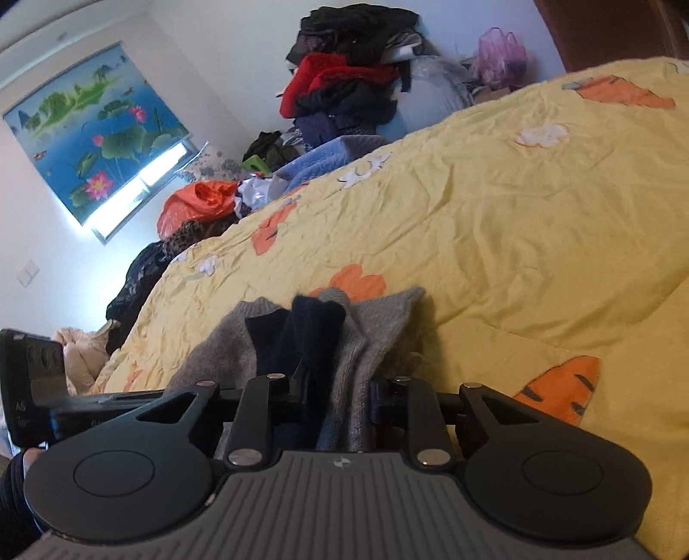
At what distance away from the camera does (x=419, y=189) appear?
33.0 cm

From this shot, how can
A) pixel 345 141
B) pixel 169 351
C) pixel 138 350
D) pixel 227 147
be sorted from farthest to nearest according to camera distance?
pixel 227 147, pixel 345 141, pixel 138 350, pixel 169 351

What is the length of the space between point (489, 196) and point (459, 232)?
0.160 ft

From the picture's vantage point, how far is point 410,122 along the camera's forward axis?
145.8cm

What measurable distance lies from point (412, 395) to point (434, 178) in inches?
11.64

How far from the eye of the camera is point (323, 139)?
58.43 inches

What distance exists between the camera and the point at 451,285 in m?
0.207

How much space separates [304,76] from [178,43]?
6.585 feet

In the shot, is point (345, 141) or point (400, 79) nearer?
point (345, 141)

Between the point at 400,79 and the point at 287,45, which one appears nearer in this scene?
the point at 400,79

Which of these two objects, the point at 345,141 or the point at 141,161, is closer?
the point at 345,141

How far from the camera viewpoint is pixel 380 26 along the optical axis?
1401 millimetres

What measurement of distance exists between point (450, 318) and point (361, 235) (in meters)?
0.178

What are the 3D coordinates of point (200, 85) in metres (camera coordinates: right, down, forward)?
(-1.319, -1.907, 2.381)

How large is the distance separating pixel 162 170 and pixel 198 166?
35.5cm

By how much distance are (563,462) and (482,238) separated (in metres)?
0.195

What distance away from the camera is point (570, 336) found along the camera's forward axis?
0.126 meters

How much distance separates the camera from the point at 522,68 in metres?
1.236

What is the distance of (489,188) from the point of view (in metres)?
0.254

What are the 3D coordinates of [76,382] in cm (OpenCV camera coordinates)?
(-80.9, 29.0, 70.5)

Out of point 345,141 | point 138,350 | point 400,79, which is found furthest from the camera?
point 400,79

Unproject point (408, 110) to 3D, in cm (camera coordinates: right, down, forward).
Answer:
(34.9, -90.7, 144.2)

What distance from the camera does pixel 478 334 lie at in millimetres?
166
